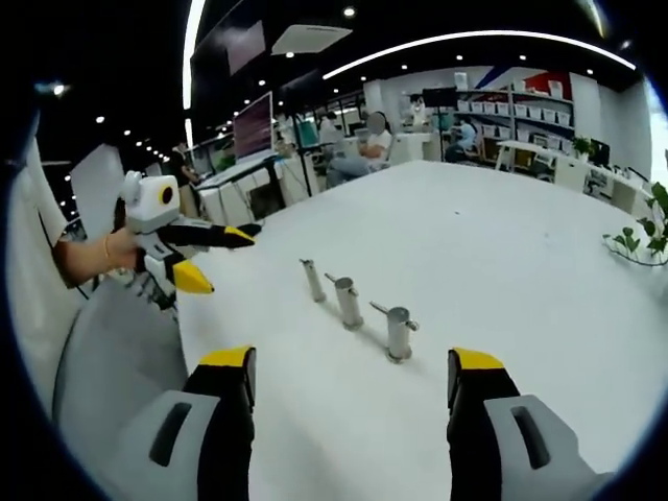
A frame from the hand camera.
| the surface at (x=385, y=105) z-depth (cm) | 522 |
| distance camera to the surface at (x=431, y=265) (cm) | 32 |
| distance camera to the surface at (x=481, y=130) (cm) | 379 |
| camera-to-surface at (x=184, y=340) distance (cm) | 26 |
| the surface at (x=360, y=297) distance to camera (cm) | 29 |
| the surface at (x=256, y=148) or the surface at (x=297, y=182) farther away | surface at (x=297, y=182) |
| estimated 3D distance, the surface at (x=385, y=105) to the surface at (x=297, y=182) (cm) | 495 |
